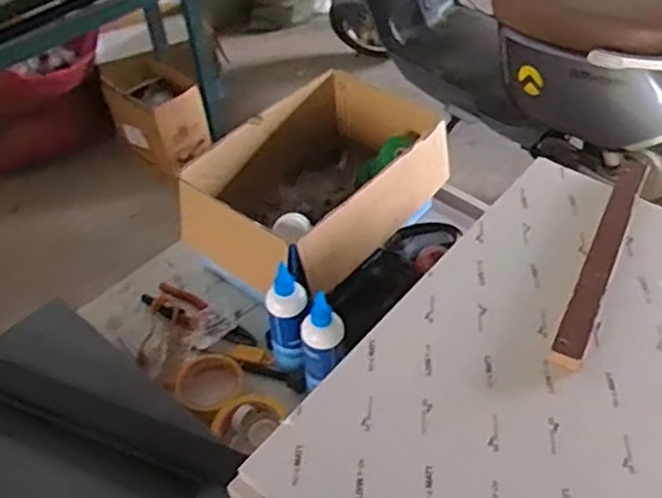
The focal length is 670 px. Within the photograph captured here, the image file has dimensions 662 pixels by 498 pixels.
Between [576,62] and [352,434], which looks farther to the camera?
[576,62]

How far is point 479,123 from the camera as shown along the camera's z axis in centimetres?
181.4

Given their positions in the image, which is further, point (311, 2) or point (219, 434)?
point (311, 2)

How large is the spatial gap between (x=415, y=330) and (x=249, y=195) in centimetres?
39.2

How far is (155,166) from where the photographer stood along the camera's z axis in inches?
65.25

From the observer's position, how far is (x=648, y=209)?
787mm

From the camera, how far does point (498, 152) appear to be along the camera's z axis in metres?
1.79

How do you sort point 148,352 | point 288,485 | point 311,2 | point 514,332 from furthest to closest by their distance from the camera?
point 311,2
point 148,352
point 514,332
point 288,485

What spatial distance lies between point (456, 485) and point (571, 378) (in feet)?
0.53

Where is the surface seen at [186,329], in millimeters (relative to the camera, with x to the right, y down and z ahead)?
(-186, 103, 871)

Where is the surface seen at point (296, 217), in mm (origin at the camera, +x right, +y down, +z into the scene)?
(-41, -38, 812)

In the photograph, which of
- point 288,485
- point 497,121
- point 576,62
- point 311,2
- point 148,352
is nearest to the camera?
point 288,485

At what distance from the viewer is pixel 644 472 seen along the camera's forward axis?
1.888 feet

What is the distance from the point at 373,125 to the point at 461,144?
0.82 m

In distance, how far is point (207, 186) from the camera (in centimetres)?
90.5

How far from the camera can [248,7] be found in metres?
1.88

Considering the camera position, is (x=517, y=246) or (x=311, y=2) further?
(x=311, y=2)

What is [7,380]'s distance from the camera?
30.73 inches

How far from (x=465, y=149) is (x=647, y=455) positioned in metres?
1.35

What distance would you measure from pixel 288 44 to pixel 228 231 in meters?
1.26

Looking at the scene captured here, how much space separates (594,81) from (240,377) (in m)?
1.12

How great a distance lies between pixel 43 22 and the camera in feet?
3.73

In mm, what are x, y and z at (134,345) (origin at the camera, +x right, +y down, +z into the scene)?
(-247, 121, 851)
